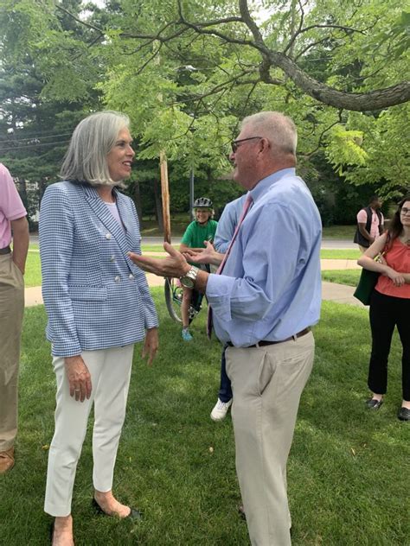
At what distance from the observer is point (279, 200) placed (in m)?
1.62

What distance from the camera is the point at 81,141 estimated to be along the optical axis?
6.85 feet

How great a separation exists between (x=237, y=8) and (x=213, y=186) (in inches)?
1029

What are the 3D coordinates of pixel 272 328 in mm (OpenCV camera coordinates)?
(285, 237, 1768)

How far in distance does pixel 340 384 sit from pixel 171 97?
4.44 metres

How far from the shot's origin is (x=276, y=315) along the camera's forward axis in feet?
5.85

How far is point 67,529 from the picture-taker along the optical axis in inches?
86.7

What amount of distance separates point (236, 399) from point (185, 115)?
5159 millimetres

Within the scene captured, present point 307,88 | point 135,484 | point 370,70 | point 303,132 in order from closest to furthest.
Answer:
point 135,484, point 307,88, point 370,70, point 303,132

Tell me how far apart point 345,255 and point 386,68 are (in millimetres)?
11458

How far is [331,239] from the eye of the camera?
85.9 feet

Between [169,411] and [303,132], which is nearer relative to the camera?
[169,411]

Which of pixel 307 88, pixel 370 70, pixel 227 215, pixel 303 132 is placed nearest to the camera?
pixel 227 215

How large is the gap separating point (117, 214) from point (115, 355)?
76 cm

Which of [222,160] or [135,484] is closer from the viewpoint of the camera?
[135,484]

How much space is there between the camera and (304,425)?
3547mm

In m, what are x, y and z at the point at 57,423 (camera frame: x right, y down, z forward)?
(-0.75, 0.76, 2.11)

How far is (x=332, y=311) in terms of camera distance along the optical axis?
23.6ft

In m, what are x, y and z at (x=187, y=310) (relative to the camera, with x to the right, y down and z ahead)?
(-0.23, 0.50, 5.48)

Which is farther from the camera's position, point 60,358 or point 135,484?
point 135,484

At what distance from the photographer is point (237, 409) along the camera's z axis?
1839 mm

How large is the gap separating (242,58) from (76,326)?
5533 mm

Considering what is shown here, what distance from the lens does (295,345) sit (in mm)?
1839
